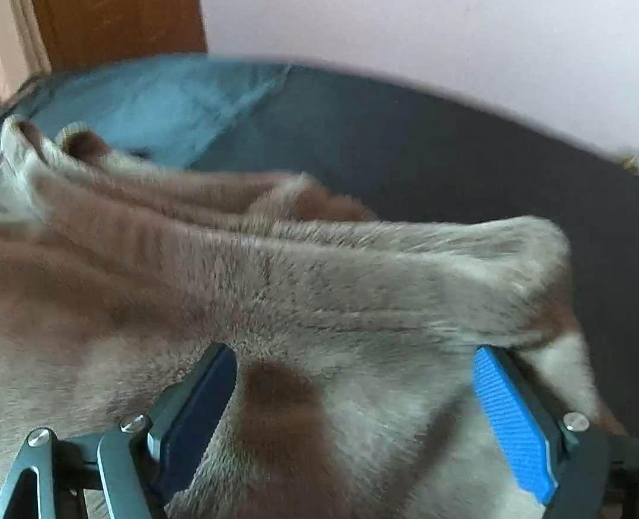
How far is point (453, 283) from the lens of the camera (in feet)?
0.332

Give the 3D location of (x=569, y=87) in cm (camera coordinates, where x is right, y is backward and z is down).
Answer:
(87.0, -97.5, -61.2)

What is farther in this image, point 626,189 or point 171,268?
point 626,189

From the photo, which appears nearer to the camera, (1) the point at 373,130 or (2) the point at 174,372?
(2) the point at 174,372

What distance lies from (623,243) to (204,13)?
1895 millimetres

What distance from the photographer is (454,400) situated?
9.9 cm

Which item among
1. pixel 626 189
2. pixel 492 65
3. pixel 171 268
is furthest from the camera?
pixel 492 65

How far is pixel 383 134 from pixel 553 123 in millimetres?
1285

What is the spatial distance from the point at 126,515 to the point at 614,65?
146.1 cm

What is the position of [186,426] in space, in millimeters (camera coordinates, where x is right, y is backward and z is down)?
(-31, -74, 38)

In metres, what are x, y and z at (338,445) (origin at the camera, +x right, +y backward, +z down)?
(0.005, -0.096, 0.054)

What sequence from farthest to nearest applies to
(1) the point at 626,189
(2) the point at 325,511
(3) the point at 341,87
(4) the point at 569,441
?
(3) the point at 341,87 > (1) the point at 626,189 > (2) the point at 325,511 > (4) the point at 569,441

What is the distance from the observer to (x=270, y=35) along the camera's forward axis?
138.7cm

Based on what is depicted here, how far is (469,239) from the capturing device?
0.353 ft

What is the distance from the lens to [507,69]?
3.454ft

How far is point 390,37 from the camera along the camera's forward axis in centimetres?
118.2

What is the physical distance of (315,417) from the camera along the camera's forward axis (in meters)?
0.103

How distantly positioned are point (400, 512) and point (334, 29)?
1.525m

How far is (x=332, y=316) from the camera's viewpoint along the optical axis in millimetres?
114

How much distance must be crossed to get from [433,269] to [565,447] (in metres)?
0.062

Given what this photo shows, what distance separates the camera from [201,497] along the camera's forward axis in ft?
0.285

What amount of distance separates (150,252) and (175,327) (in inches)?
1.22

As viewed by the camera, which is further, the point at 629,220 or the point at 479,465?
the point at 629,220
